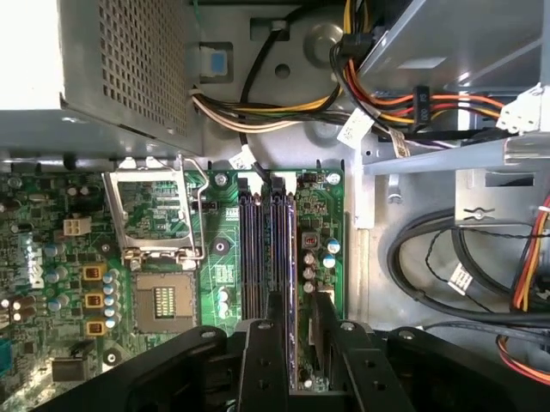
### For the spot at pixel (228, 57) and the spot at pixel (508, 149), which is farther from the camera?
the spot at pixel (228, 57)

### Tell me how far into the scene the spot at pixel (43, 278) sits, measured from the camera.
22.2 cm

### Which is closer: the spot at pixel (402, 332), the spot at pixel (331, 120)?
the spot at pixel (402, 332)

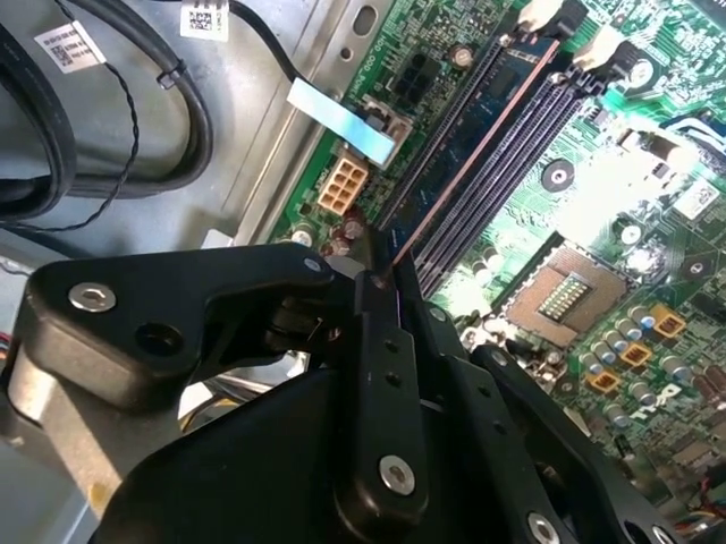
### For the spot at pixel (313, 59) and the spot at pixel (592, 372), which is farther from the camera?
the spot at pixel (592, 372)

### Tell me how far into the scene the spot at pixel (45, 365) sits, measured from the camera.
6.5 cm

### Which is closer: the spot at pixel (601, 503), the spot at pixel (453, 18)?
the spot at pixel (601, 503)

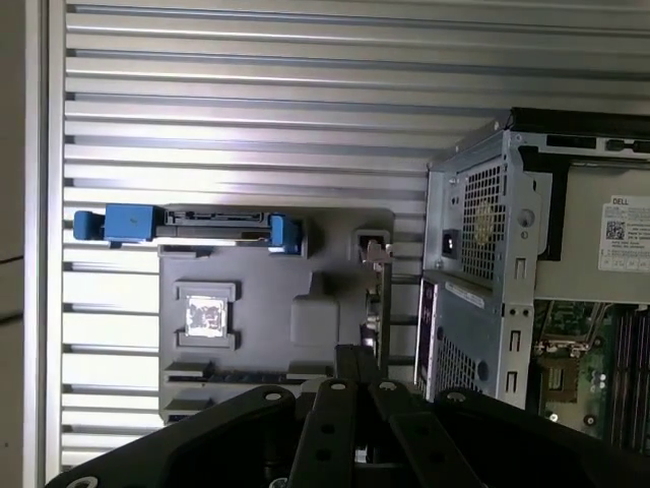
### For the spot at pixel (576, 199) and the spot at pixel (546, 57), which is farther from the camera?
the spot at pixel (546, 57)

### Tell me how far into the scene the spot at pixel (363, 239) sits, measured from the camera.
33.3 cm

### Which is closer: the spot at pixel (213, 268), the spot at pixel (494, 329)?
the spot at pixel (494, 329)

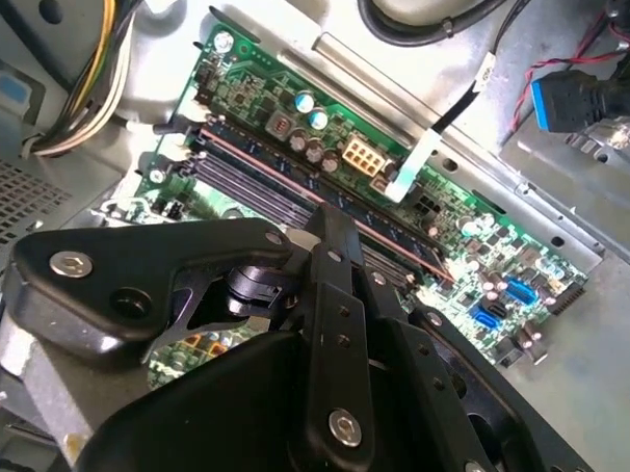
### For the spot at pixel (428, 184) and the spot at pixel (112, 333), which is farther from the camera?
the spot at pixel (428, 184)

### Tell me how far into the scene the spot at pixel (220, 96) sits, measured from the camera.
19.0 cm

